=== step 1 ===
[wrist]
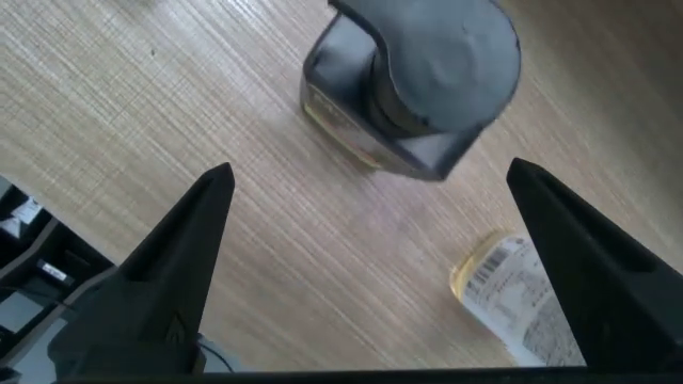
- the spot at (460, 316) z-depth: 9.1 inches
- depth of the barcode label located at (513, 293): 7.0 inches
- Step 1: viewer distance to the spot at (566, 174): 9.2 inches
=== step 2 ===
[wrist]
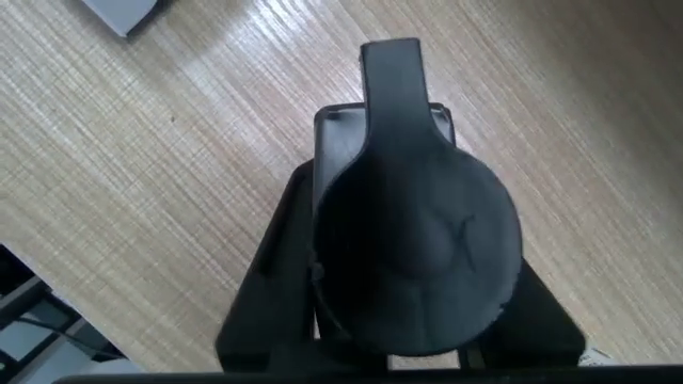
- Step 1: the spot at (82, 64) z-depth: 7.3 inches
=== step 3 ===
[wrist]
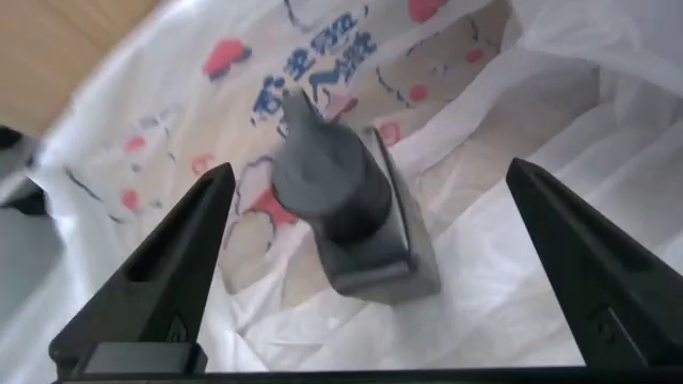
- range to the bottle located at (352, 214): 4.2 inches
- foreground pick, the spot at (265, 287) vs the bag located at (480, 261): the bag located at (480, 261)
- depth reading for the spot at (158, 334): 2.7 inches
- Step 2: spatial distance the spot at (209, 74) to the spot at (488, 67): 5.9 inches
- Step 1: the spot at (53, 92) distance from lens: 7.3 inches
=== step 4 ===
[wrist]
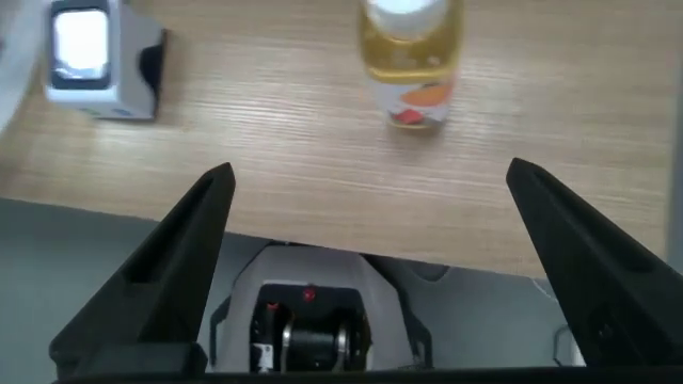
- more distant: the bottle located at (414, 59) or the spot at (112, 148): the spot at (112, 148)
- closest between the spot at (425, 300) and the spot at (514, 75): the spot at (514, 75)
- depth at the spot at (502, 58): 12.8 inches
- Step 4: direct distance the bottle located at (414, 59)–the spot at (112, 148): 15.2 inches
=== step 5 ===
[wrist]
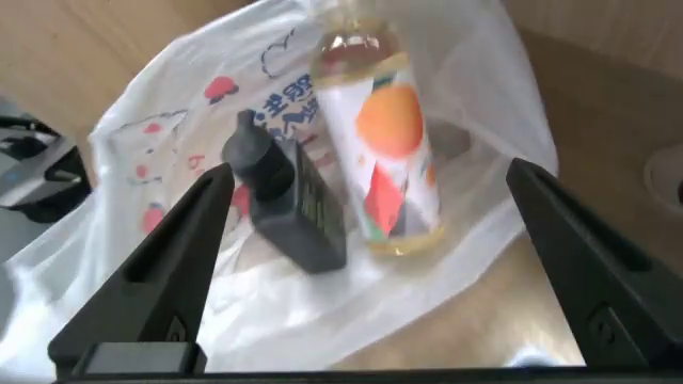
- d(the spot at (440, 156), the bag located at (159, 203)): 9.4 inches
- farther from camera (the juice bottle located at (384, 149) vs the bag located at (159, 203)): the bag
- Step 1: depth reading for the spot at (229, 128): 7.9 inches
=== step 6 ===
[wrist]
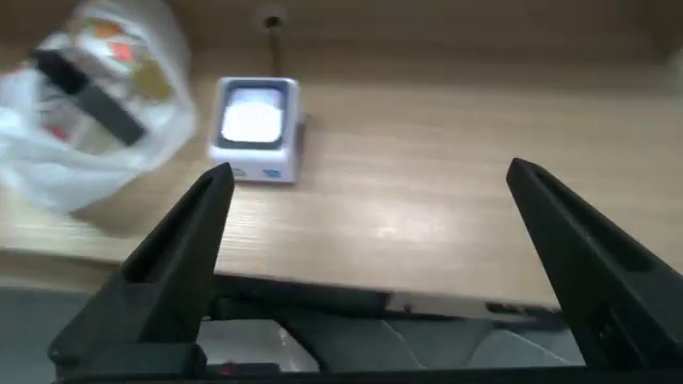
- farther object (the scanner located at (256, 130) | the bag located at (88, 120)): the bag
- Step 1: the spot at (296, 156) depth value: 8.1 inches
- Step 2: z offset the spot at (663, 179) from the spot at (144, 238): 1.2 inches
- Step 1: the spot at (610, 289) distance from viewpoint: 2.9 inches
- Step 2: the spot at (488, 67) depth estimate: 7.6 inches
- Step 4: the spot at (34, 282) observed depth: 52.7 inches
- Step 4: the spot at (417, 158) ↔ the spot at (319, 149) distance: 3.8 inches
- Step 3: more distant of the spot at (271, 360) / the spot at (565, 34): the spot at (271, 360)
